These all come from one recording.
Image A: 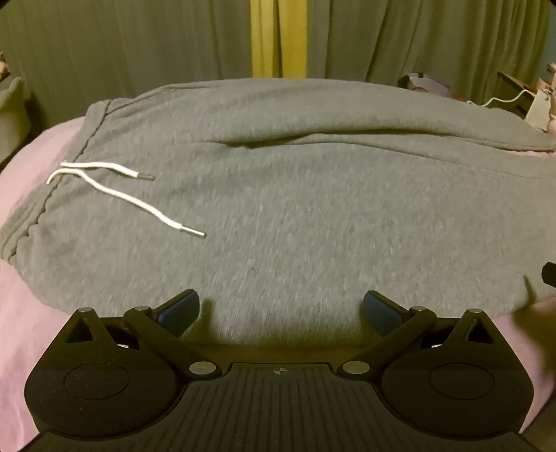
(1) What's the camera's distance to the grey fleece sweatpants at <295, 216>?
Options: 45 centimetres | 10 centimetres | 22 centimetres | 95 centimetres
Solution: 22 centimetres
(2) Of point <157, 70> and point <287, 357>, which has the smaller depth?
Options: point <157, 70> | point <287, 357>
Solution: point <287, 357>
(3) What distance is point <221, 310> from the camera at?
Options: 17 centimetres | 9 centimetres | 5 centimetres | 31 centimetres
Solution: 17 centimetres
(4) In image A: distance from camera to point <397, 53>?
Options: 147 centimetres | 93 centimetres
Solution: 93 centimetres
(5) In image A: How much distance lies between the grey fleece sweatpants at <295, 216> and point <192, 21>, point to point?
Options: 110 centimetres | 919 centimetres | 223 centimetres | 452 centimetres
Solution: 110 centimetres
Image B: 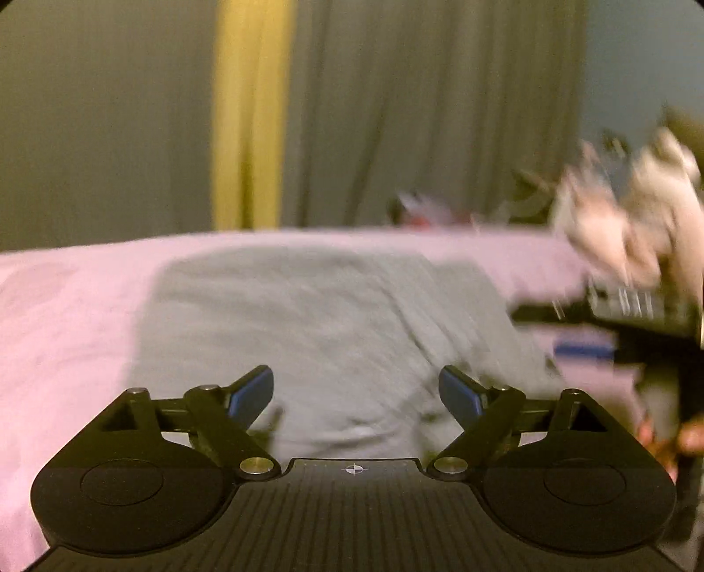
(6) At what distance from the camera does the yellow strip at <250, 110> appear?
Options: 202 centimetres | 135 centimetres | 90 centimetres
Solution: 90 centimetres
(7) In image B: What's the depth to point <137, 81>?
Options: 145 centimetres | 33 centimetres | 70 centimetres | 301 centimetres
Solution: 70 centimetres
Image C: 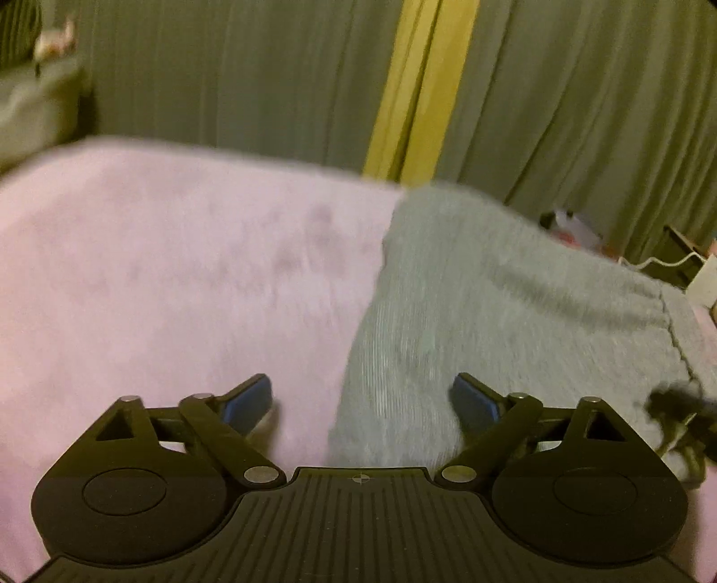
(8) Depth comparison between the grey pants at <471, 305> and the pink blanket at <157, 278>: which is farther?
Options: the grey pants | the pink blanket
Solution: the pink blanket
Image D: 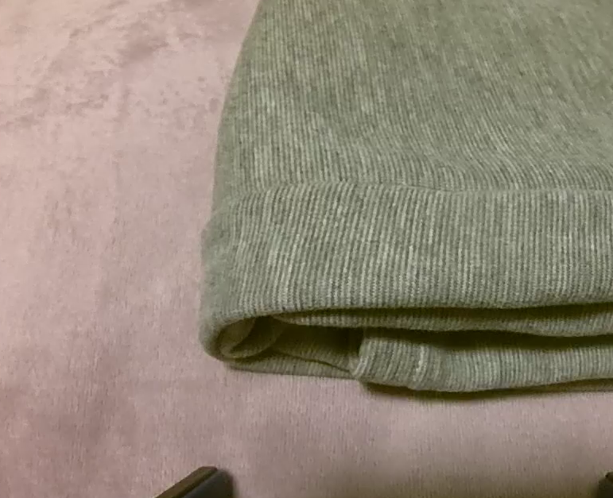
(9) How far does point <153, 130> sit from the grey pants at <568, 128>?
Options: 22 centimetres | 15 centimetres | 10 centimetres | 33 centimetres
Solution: 15 centimetres
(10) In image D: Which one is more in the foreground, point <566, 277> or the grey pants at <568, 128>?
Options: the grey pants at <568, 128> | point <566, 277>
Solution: point <566, 277>
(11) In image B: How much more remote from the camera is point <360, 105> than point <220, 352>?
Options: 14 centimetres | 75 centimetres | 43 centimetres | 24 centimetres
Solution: 75 centimetres
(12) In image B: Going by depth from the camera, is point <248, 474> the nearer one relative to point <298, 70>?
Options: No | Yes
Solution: Yes
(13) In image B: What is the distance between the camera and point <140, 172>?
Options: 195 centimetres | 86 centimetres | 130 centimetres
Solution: 86 centimetres
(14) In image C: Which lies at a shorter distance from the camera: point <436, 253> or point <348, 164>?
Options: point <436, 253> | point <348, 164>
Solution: point <436, 253>
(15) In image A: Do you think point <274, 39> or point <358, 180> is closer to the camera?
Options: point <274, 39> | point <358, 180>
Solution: point <358, 180>
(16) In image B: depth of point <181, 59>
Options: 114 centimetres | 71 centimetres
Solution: 71 centimetres
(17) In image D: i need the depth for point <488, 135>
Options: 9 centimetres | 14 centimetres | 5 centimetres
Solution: 14 centimetres
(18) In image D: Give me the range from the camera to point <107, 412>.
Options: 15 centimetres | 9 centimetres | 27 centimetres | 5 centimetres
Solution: 15 centimetres
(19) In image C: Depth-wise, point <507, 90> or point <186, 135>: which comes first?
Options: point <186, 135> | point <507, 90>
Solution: point <507, 90>
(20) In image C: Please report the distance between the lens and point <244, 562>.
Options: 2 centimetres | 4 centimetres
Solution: 4 centimetres
